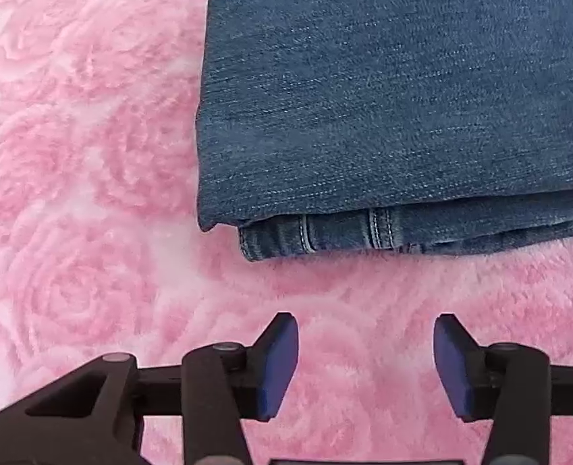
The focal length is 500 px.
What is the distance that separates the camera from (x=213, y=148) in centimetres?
26.1

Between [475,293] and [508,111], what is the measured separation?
0.306 feet

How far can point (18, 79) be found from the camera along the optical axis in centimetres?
39.9

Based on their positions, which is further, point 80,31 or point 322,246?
point 80,31

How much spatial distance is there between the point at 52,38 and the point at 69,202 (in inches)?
7.21

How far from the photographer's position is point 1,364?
0.303m

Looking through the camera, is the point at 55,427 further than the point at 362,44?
No

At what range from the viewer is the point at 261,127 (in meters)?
0.254

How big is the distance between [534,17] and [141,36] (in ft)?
0.921

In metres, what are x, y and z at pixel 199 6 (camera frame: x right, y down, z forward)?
(-0.072, -0.171, 0.359)

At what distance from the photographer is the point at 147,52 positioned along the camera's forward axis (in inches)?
13.84

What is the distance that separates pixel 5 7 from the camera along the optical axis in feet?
1.520

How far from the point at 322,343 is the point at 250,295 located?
0.047 meters

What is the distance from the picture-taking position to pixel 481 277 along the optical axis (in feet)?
0.804

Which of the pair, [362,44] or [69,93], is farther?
[69,93]

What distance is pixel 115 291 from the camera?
0.963 ft

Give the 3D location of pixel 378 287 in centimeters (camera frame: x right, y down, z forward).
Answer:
(4.6, 2.8, 25.3)
